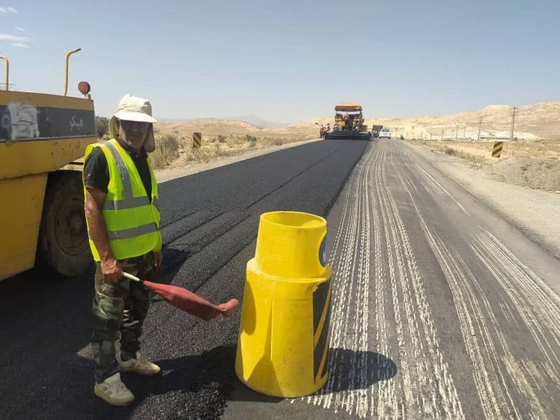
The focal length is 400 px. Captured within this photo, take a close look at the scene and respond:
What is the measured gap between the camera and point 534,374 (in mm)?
3161

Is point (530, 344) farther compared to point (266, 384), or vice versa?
point (530, 344)

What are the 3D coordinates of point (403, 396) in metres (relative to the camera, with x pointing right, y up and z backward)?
(0.87, -1.32, -2.83)

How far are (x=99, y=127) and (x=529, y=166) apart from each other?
18191 mm

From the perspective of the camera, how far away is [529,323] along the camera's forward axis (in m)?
3.98

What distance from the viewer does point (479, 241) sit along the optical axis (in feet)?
22.0

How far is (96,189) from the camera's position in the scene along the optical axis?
90.7 inches

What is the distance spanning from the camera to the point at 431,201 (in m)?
9.83

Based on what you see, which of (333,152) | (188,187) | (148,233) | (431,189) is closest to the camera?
(148,233)

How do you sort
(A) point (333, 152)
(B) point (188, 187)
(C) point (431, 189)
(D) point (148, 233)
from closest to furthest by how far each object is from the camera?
1. (D) point (148, 233)
2. (B) point (188, 187)
3. (C) point (431, 189)
4. (A) point (333, 152)

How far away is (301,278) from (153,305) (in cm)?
185

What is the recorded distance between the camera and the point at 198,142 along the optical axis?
1785cm

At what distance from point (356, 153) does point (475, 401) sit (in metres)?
19.2

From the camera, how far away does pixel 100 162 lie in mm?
2318

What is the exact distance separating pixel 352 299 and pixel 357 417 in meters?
1.76

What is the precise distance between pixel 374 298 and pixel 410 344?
2.82 feet

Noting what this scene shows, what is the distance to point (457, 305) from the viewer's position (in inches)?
169

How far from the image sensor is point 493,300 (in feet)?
14.6

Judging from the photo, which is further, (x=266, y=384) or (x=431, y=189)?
(x=431, y=189)

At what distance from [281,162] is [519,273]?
10993 mm

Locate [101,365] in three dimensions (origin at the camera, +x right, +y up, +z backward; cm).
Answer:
(-112, -98, -248)

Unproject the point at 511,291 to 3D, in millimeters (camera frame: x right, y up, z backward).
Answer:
(2705, -954, -4708)

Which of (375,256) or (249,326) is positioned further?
(375,256)
